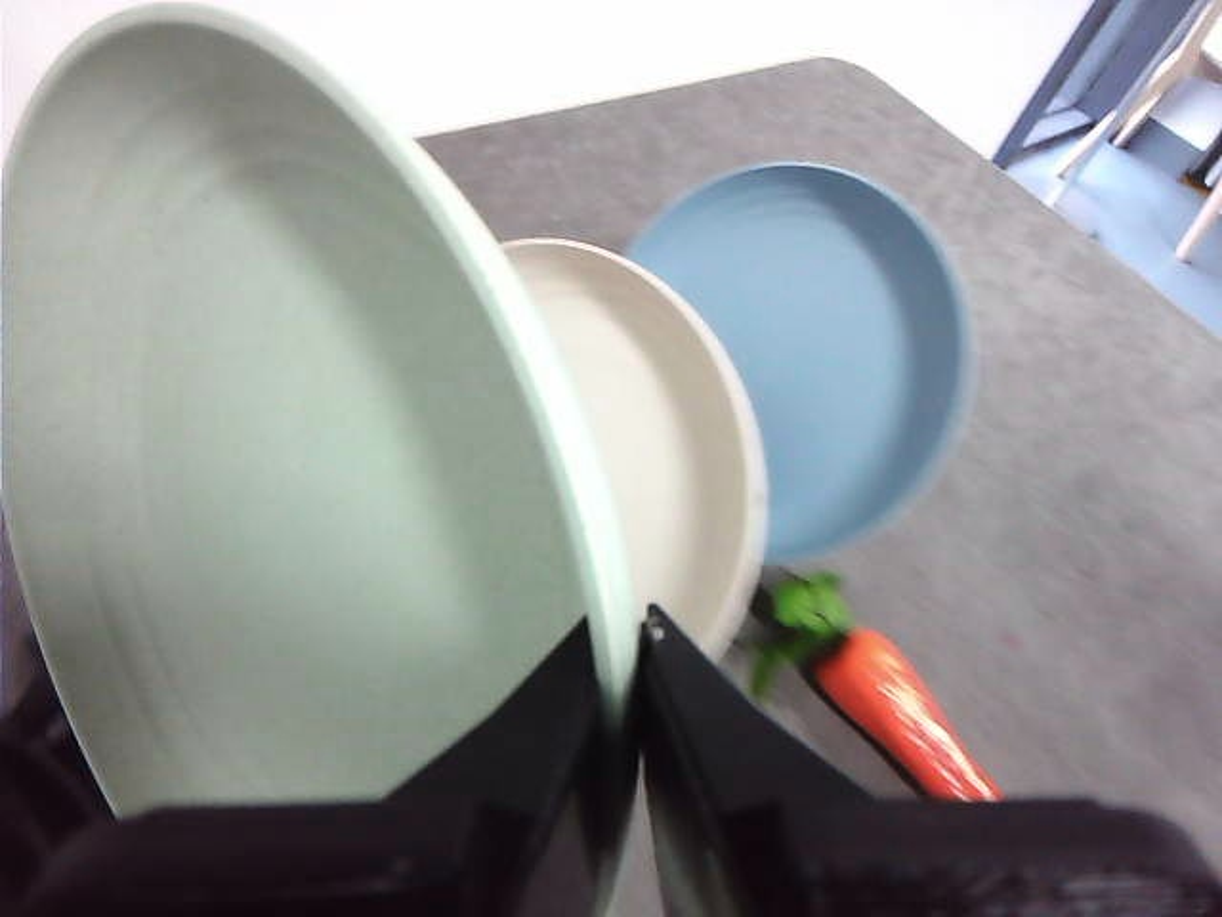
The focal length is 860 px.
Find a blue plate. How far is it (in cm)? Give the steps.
Position in the image: (825, 287)
Edges: (748, 169), (899, 505)
Apparent span = sqrt((899 - 748)**2 + (505 - 169)**2) = 368 px
Actual span ~ 18.1 cm
Distance from the camera = focal length * actual span / apparent span = 860 * 18.1 / 368 = 42.3 cm
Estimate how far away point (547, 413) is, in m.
0.095
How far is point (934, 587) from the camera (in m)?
0.503
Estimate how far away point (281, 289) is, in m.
0.170
